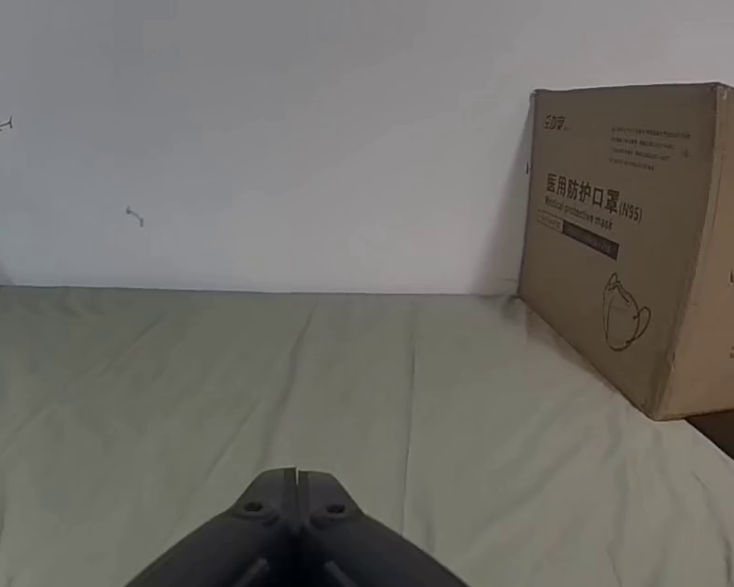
The spot at (215, 435) — depth (centimeters)? Number only.
=> 62.1
What's the range from the camera to the spot at (61, 6) (centimeters)? Number only.
=> 92.7
Estimate the distance between the camera and the spot at (563, 498). [centimeters] Number only.
=> 55.1
Which is at less depth: the spot at (214, 252) or the spot at (662, 550)?
=> spot at (662, 550)
Is the spot at (0, 157) more than 200 cm from where the picture was taken? Answer yes or no.
=> No.
Estimate depth: the spot at (360, 276). [centimeters] Number only.
=> 122.7
What's the spatial distance between the spot at (215, 435) and the spot at (662, 550) (centimeters)? Number only.
=> 53.2
